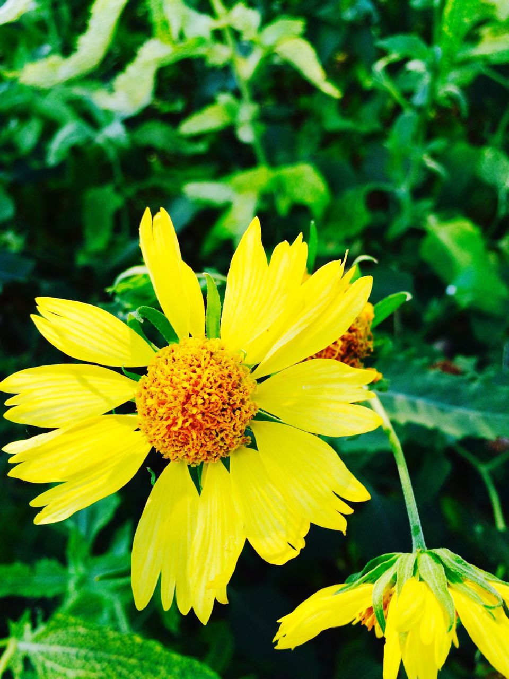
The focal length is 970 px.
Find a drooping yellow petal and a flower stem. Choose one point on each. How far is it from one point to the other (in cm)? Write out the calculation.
Drooping yellow petal: at (215, 540), depth ≈ 13.1 cm
Flower stem: at (403, 476), depth ≈ 12.6 cm
Offset across the image ≈ 2.6 cm
Depth offset = 13.1 - 12.6 = 0.5 cm
Distance = √(offset across the image² + depth offset²) = √(2.6² + 0.5²) = 2.6 cm
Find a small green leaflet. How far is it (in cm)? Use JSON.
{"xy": [437, 582], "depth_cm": 11.7}
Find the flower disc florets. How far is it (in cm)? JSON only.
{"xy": [195, 401], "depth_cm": 13.4}
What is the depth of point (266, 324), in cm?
13.1
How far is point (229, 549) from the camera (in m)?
0.129
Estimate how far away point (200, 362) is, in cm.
13.4
